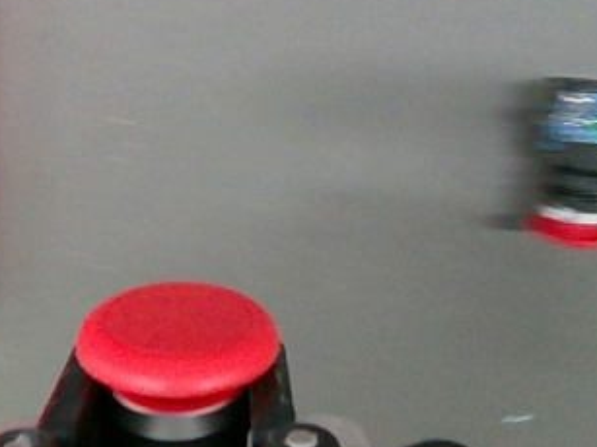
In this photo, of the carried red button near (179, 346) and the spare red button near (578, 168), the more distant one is the spare red button.
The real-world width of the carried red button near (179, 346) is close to 3.9 cm.
